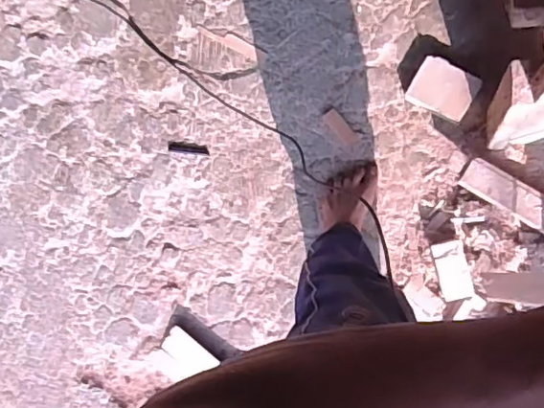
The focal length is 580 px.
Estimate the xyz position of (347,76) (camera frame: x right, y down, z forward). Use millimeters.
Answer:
(162, -275, 1256)

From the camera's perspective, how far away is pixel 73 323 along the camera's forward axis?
4.313 ft

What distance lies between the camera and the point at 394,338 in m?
0.314

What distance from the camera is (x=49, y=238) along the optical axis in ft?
4.405

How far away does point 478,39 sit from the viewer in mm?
1196

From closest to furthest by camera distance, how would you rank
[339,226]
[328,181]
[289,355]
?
[289,355] < [339,226] < [328,181]

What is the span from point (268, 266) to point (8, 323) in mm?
617

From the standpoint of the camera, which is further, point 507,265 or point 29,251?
point 29,251

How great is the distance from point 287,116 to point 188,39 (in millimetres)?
294

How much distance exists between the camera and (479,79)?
3.785ft

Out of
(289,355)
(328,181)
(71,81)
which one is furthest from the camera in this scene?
(71,81)

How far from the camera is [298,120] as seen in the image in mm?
1267

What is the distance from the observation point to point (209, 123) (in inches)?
51.27

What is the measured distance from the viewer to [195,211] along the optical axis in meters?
1.300

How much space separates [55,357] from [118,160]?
46.6 cm

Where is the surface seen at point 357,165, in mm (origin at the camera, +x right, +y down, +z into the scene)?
(181, -82, 1233)

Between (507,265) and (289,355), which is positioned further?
(507,265)

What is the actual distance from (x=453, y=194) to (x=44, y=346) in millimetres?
952

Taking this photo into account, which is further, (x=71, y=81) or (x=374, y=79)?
(x=71, y=81)

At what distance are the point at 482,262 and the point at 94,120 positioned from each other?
35.41 inches

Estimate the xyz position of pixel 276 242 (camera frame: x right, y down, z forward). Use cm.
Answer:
(0.9, 8.4, 125.9)

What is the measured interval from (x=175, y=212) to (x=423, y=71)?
2.000 feet

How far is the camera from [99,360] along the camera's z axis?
1.301 metres
